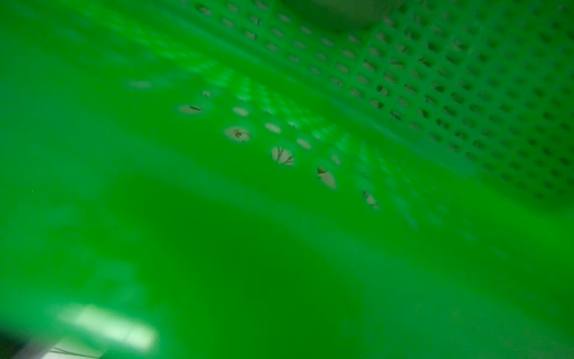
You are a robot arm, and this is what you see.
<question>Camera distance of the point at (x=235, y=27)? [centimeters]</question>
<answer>Looks like 9.6 cm.</answer>
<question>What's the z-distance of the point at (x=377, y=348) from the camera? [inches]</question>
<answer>The camera is 1.1 in from the point at (x=377, y=348).</answer>
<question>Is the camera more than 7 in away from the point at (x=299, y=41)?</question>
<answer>no</answer>
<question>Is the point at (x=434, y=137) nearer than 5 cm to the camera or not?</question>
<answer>no</answer>
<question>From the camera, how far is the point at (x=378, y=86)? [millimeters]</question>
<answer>The camera is 104 mm from the point at (x=378, y=86).</answer>
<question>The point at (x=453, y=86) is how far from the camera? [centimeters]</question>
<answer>About 10.4 cm from the camera.</answer>
